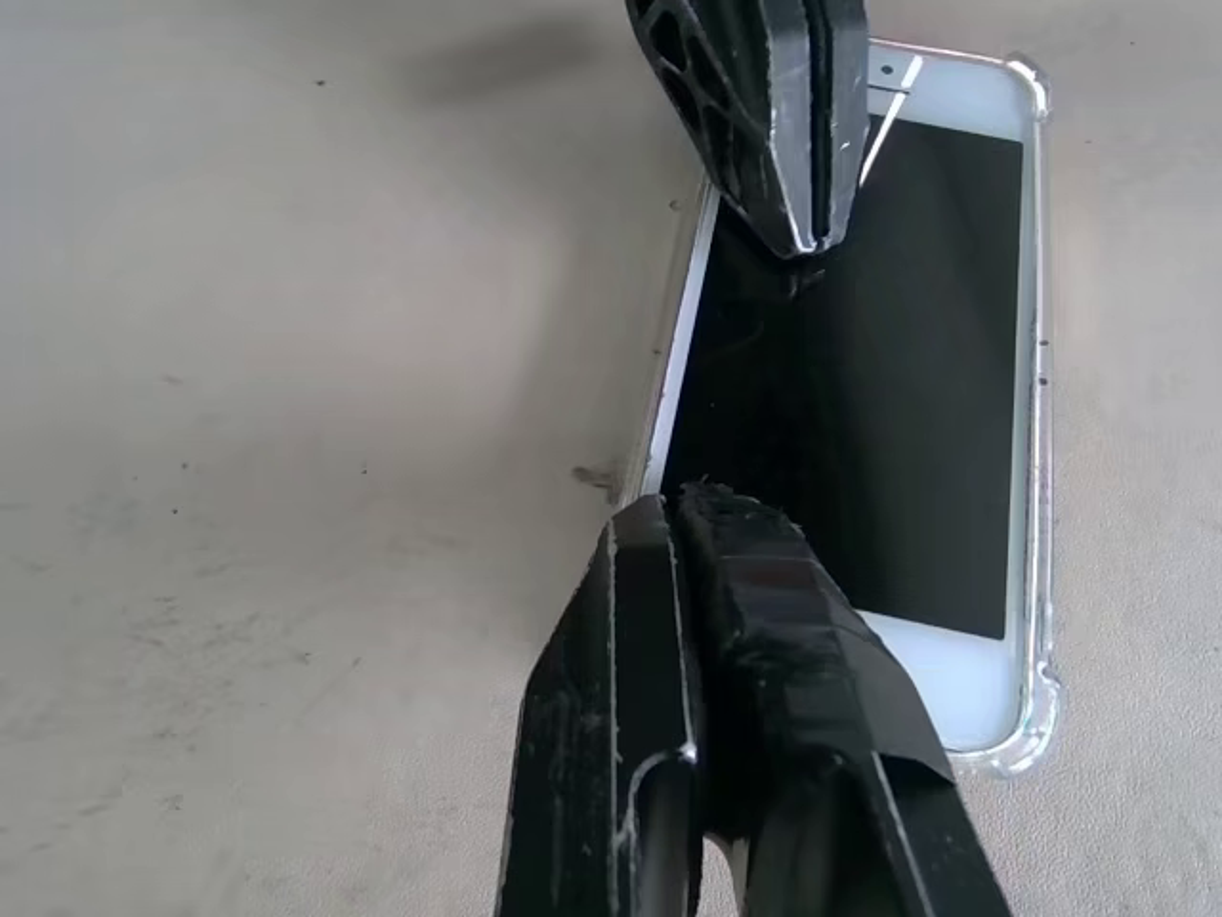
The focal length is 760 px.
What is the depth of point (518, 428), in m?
0.107
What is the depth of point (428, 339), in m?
0.111
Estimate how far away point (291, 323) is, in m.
0.112
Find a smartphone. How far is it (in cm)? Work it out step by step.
Position in the image: (804, 381)
Endpoints: (648, 411), (1047, 405)
Apparent size = sqrt((1047 - 648)^2 + (411 - 405)^2) = 399 px
Actual size: about 5.9 cm
Distance from the camera = focal length * actual size / apparent size = 760 * 5.9 / 399 = 11.2 cm
